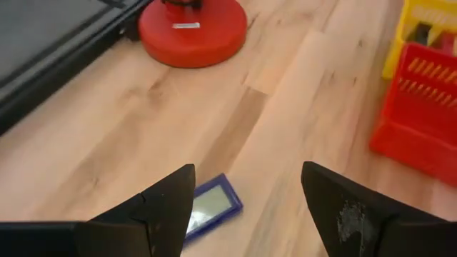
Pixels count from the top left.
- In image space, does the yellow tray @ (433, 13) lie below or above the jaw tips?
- Above
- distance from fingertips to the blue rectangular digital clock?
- 94 mm
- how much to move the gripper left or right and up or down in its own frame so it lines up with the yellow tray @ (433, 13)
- 244 mm to the right; 96 mm up
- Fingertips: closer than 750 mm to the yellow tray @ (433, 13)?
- Yep
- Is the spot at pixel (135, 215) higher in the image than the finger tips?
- Nope
